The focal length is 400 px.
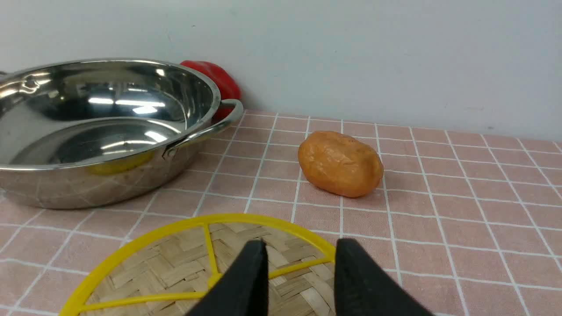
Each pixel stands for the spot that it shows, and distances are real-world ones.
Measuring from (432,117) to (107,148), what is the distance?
17.04 inches

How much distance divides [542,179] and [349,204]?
24.0cm

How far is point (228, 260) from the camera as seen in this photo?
308 mm

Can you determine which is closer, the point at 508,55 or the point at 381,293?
the point at 381,293

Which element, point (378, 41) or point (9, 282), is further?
point (378, 41)

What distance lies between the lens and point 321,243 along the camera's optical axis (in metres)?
0.330

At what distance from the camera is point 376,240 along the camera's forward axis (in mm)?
358

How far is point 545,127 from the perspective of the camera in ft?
1.804

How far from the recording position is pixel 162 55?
576 mm

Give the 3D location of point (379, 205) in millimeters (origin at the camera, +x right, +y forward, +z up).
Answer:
(91, 403, -41)

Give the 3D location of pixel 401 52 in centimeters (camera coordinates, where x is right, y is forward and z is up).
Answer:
(14.6, 52.2, 14.8)

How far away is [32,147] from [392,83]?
1.492 feet

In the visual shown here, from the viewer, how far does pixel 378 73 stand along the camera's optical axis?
54.2cm

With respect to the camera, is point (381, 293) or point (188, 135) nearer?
point (381, 293)

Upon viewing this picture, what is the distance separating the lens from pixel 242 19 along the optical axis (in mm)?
528

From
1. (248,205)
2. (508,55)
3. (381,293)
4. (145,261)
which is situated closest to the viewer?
(381,293)

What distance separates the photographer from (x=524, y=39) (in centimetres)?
49.1

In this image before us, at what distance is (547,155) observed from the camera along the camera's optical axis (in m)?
0.511

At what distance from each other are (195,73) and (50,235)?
0.746 feet

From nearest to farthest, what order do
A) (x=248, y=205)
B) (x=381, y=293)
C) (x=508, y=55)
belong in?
(x=381, y=293), (x=248, y=205), (x=508, y=55)

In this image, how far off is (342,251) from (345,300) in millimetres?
13

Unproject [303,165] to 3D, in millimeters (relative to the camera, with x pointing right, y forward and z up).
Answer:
(15, 413, 0)

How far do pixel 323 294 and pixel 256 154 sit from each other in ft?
0.781
